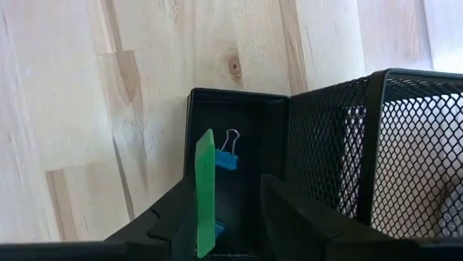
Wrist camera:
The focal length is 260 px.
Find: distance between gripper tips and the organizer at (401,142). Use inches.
5.9 in
